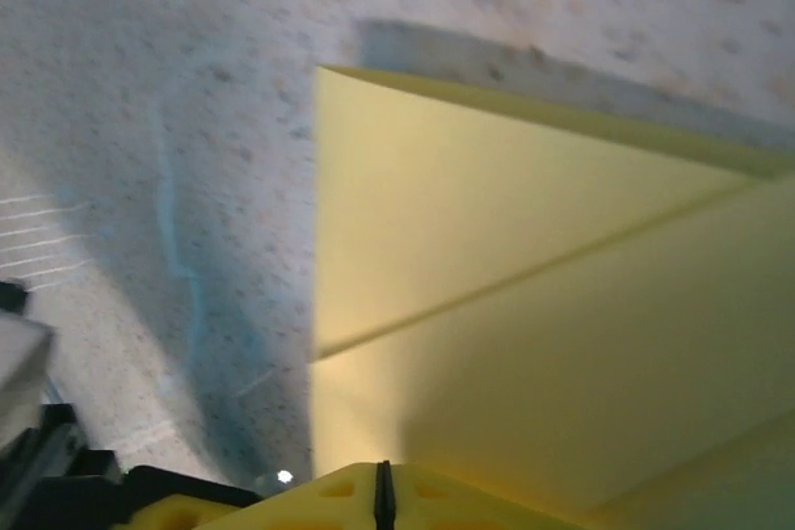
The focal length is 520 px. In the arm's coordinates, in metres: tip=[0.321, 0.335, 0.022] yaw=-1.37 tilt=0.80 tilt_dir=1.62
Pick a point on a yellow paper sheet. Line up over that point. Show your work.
Yellow paper sheet: pixel (560, 390)
Going straight down, the gripper lands at: (416, 467)
Error right in the picture ≈ 0.027 m
Error up in the picture ≈ 0.029 m
Picture right, in the arm's axes = (cos(yaw), sin(yaw)) = (cos(-1.37), sin(-1.37)) = (0.199, -0.980)
Picture up, in the arm's axes = (-sin(yaw), cos(yaw)) = (0.980, 0.199)
Move = error right × picture right + error up × picture up = 0.027 × (0.199, -0.980) + 0.029 × (0.980, 0.199) = (0.034, -0.021) m
New position = tip + move = (0.321, 0.335) + (0.034, -0.021) = (0.355, 0.314) m
Distance to move = √(0.034² + (-0.021)²) = 0.040 m
Lined up before the move (within 0.02 m)? 0.040 ≥ 0.02, so no
